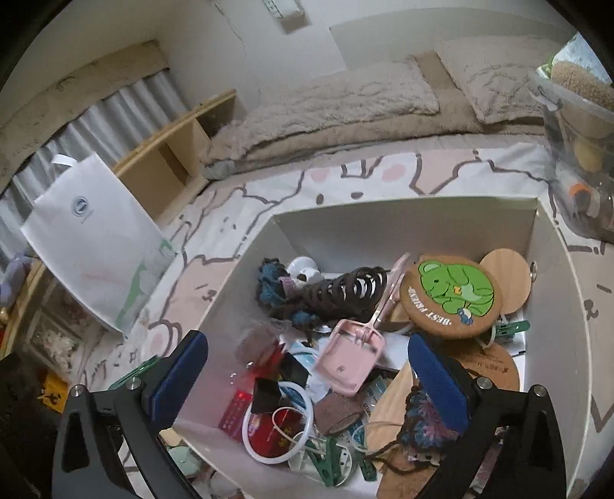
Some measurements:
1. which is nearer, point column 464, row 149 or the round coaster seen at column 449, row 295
round coaster seen at column 449, row 295
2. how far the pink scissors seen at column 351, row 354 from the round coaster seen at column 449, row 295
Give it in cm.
9.8
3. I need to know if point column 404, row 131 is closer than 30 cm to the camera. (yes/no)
No.
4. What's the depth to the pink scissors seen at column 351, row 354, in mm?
194
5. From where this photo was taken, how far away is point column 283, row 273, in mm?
265
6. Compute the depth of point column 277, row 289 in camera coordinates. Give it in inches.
10.3
